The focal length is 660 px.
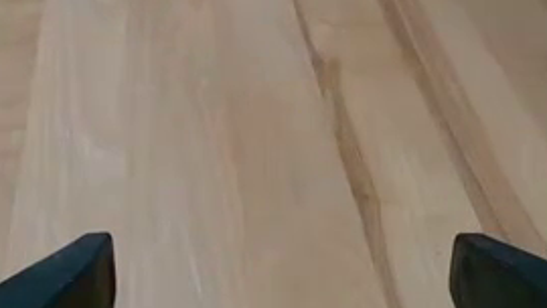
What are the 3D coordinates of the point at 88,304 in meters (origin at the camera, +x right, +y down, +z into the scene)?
(-0.026, 0.021, 0.089)

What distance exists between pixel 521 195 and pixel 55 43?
0.776ft

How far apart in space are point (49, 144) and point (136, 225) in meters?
0.062

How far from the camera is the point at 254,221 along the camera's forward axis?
0.264 metres

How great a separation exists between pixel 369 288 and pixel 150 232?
87 millimetres

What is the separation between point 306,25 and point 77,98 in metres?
0.129

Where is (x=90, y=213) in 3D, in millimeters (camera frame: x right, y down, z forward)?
(-75, 24, 261)

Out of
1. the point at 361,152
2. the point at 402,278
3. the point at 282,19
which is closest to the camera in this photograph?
the point at 402,278

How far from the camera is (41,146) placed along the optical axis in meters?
0.286

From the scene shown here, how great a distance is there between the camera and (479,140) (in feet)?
0.993

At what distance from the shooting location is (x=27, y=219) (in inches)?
10.15

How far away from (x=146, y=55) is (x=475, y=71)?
6.52 inches

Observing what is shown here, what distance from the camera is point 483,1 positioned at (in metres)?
0.383

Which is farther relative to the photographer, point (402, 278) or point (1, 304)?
point (402, 278)

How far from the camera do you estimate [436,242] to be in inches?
10.30

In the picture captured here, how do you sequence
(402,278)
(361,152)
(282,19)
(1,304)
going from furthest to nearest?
(282,19), (361,152), (402,278), (1,304)

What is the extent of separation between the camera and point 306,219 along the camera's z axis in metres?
0.266

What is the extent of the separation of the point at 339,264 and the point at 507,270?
0.529ft

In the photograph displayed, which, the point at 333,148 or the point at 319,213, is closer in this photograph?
the point at 319,213

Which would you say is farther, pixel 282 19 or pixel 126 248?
pixel 282 19

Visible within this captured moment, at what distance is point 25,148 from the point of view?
28.5 centimetres

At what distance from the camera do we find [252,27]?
35.5 centimetres

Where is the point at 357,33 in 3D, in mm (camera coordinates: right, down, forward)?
(44, -64, 356)
